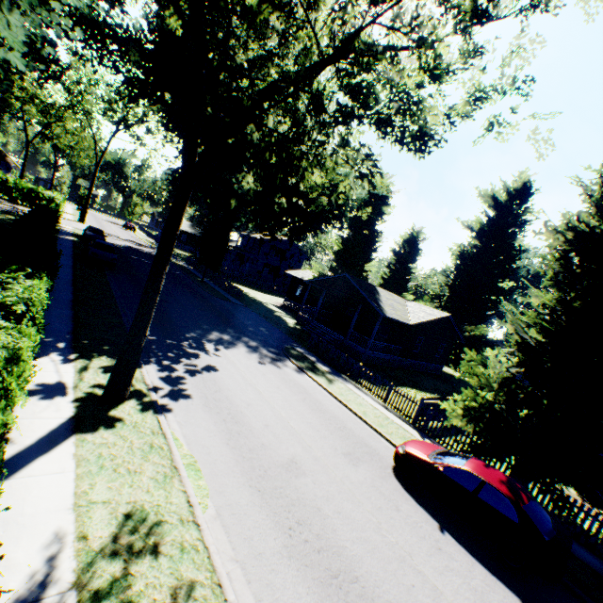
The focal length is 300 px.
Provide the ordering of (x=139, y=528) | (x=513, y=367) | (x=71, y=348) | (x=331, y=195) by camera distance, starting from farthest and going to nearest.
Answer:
(x=331, y=195)
(x=513, y=367)
(x=71, y=348)
(x=139, y=528)

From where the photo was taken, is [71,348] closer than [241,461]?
No

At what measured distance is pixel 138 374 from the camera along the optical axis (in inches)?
402

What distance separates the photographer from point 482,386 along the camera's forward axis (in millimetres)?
13891

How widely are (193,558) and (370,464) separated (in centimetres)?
688

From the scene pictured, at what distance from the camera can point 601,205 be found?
11039 mm

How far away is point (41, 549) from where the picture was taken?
4.48 meters

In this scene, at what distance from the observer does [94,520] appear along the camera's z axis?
16.9 feet

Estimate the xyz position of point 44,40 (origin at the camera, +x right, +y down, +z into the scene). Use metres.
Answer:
(-11.28, -11.48, 13.24)

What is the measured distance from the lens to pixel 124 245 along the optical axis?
40781 mm

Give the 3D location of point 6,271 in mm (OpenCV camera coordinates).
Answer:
(-8756, -880, 8938)

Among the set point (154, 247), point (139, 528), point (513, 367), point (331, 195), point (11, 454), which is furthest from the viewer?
point (154, 247)

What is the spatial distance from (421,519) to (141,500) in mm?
7437

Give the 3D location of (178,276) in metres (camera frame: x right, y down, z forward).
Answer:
(-13.43, -2.73, 32.94)

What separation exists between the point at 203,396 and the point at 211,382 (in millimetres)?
1198

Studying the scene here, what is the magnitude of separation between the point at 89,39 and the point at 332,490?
3271 centimetres

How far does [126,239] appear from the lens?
158 ft

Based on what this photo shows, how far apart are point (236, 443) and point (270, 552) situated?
10.7ft

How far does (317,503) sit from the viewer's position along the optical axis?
7656 millimetres

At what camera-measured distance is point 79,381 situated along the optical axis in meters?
8.67

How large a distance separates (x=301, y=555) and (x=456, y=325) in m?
34.4

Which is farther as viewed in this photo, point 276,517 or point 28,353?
point 276,517

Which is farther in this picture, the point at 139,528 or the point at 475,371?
the point at 475,371
